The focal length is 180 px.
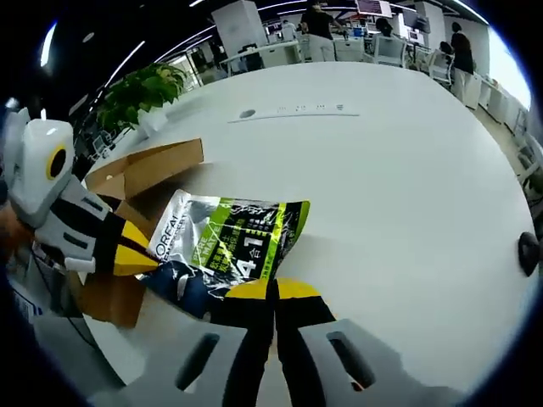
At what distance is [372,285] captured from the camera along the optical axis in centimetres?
12.8

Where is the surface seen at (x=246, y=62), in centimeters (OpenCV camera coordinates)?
(-62.1, -330.9, 330.9)

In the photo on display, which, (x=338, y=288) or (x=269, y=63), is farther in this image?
(x=269, y=63)

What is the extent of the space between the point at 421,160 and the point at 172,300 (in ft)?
1.142

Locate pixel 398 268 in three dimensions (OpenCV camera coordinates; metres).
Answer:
(0.118, 0.064, 0.128)

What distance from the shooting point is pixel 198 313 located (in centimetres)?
12.1

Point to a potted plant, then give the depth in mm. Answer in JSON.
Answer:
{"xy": [140, 89], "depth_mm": 389}

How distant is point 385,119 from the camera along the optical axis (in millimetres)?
261

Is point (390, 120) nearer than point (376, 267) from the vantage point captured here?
No

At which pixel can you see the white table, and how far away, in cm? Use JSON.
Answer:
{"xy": [407, 170], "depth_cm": 18.7}

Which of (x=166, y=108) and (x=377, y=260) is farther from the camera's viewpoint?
(x=166, y=108)

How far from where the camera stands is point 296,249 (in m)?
0.169

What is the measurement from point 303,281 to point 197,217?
0.400ft

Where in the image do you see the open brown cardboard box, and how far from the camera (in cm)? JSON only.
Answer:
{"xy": [140, 175], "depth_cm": 16.2}

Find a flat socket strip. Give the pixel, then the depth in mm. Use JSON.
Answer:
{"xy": [297, 110], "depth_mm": 337}

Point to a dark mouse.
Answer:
(530,252)

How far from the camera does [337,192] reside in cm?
19.6

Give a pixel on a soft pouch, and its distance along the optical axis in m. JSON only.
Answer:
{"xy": [229, 242], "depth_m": 0.151}

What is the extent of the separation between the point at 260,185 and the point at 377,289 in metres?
0.184

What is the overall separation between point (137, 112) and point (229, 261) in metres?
0.585

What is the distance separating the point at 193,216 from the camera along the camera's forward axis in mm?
175

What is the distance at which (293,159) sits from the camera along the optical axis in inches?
9.71

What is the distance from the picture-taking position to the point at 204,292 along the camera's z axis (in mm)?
128
